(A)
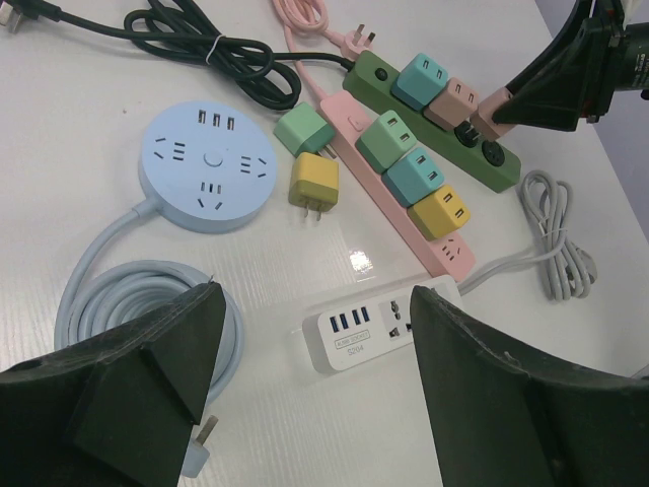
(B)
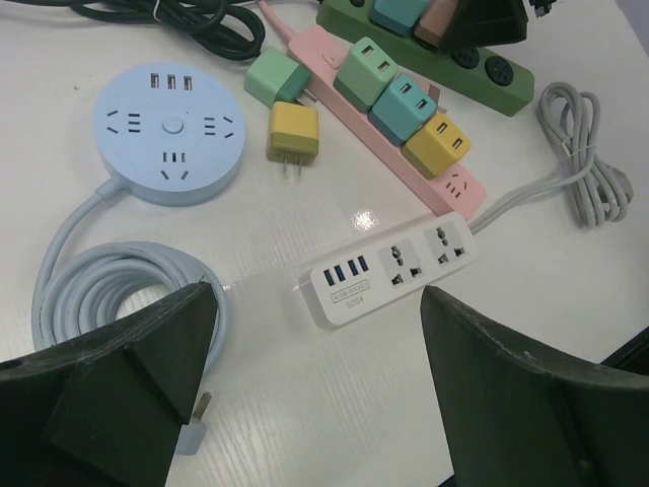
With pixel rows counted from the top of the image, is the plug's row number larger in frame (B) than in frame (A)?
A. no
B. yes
A. no
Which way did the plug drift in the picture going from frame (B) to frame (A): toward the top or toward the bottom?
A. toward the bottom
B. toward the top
A. toward the bottom
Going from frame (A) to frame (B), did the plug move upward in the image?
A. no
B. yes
B. yes
